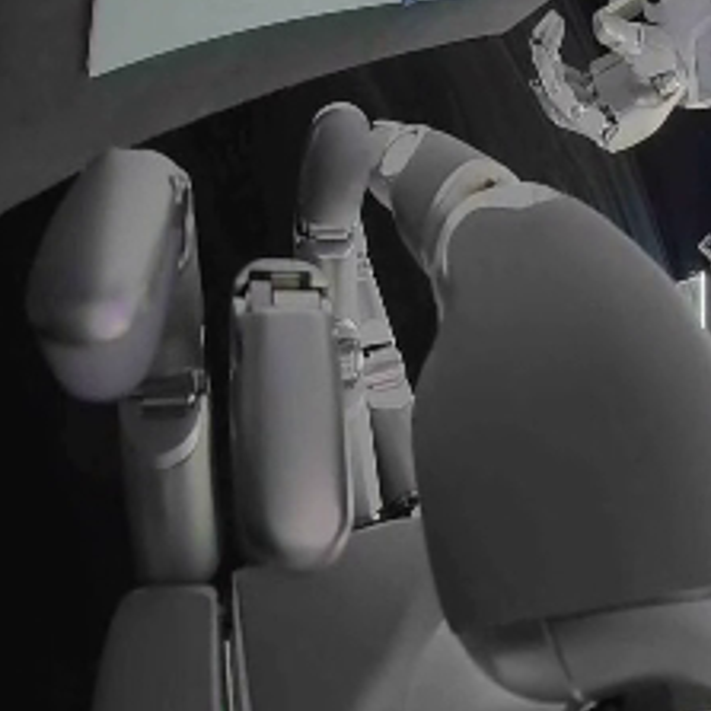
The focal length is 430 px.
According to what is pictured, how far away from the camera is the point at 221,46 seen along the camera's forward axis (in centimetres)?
25.4

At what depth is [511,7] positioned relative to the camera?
547 millimetres

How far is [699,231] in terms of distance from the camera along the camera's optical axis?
2.890 m

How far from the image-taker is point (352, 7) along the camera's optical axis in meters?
0.289

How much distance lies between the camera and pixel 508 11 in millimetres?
548

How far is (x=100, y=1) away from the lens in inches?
5.72

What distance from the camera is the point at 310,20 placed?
29.0 centimetres

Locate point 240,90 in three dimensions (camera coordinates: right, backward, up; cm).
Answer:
(-10.4, -33.2, 17.4)

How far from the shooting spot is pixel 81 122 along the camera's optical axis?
8.74 inches

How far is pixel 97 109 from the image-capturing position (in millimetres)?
223
